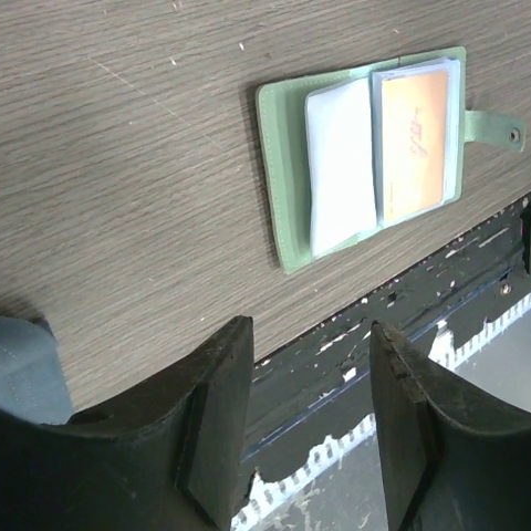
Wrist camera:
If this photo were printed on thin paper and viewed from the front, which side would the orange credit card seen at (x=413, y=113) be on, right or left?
Right.

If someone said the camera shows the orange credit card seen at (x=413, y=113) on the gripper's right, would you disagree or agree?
Agree.

